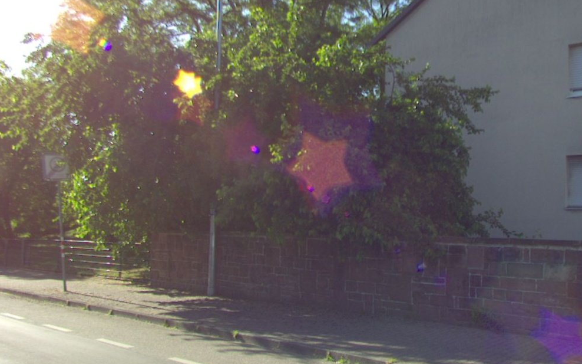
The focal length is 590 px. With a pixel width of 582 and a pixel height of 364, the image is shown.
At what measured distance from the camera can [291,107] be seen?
42.7 ft

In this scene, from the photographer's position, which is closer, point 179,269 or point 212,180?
point 212,180

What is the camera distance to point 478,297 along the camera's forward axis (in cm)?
871

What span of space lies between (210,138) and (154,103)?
2.94m

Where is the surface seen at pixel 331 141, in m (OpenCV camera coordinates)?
(0.77, -0.71, 10.71)

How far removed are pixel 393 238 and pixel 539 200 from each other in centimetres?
668

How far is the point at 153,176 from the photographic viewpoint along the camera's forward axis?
13500 mm

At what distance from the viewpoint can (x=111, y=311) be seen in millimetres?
12081

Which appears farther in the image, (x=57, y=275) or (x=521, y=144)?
(x=57, y=275)

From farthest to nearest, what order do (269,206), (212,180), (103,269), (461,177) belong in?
(103,269), (212,180), (269,206), (461,177)

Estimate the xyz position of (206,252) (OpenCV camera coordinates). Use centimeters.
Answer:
(-195, 162, 1416)

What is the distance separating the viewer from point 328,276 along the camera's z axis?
11.1 m

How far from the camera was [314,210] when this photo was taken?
10.1 m

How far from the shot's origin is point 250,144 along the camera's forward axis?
1301cm

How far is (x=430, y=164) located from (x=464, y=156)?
2.43 ft

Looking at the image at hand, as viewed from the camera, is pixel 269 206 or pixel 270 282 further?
pixel 270 282

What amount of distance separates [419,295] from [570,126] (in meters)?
7.57

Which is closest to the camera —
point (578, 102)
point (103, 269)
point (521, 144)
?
point (578, 102)

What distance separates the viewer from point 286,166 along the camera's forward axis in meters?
10.5

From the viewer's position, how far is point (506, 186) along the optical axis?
15341mm

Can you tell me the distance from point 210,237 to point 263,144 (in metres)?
3.10

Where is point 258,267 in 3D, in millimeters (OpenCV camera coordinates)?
(-680, 1784, 12701)

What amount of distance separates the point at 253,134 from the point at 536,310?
7.70m
